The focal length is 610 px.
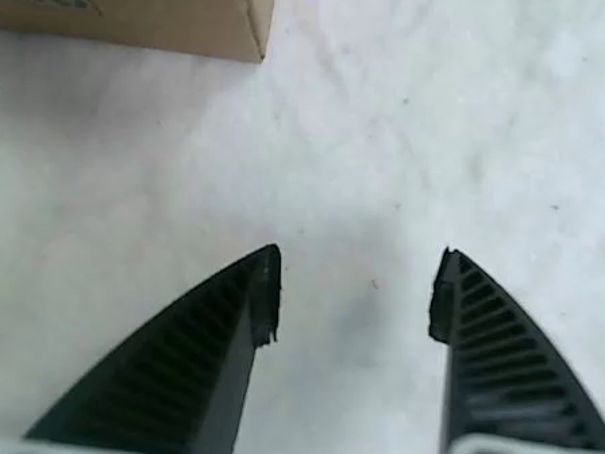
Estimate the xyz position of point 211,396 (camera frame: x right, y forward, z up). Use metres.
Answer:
(-0.014, 0.093, -0.025)

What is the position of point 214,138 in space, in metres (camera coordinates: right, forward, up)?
(-0.023, 0.159, 0.023)

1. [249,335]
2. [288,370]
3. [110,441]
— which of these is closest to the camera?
[110,441]

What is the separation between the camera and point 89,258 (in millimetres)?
159

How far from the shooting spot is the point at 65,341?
0.515 ft

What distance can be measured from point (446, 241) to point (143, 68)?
0.091 m

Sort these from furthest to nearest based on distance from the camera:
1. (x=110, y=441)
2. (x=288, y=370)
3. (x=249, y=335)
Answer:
(x=288, y=370)
(x=249, y=335)
(x=110, y=441)

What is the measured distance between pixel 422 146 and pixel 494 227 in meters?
0.027

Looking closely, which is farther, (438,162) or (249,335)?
(438,162)

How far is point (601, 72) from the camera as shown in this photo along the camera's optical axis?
0.154m

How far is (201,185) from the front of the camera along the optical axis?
158mm

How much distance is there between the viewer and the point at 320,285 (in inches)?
6.03

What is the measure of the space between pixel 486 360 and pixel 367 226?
2.42 inches

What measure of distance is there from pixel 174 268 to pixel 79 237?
0.087 feet

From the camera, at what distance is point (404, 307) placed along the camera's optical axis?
5.96 inches

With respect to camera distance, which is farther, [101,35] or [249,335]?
[101,35]

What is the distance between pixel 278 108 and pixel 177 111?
2.7cm

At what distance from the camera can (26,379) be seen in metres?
0.157

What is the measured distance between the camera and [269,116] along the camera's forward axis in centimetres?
15.8

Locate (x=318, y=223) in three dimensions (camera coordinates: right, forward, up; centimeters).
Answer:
(0.4, 15.5, 0.1)

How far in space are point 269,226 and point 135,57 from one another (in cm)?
5.8

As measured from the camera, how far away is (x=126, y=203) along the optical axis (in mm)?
159
